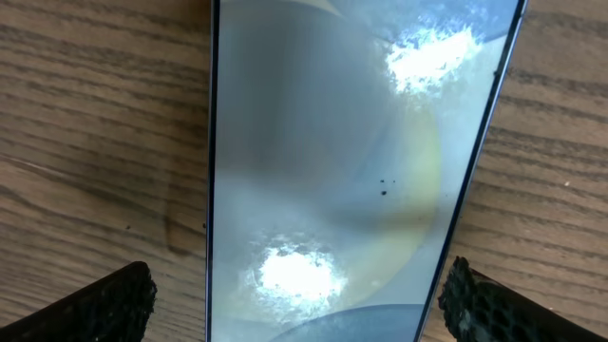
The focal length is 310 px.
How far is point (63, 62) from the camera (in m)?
0.088
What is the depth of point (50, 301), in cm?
11.6
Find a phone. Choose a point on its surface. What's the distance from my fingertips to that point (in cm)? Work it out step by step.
Where the fingertips would meet: pixel (301, 281), depth ≈ 9.5 cm
Phone: pixel (355, 81), depth ≈ 8.0 cm
Forward = object depth - fingertip depth = 8.0 - 9.5 = -1.5 cm
Right of the fingertips ≈ 1.4 cm
Down from the fingertips ≈ -5.7 cm
Total distance = sqrt(forward^2 + right^2 + down^2) = sqrt((-1.5)^2 + 1.4^2 + (-5.7)^2) = 6.1 cm
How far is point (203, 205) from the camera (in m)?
0.102
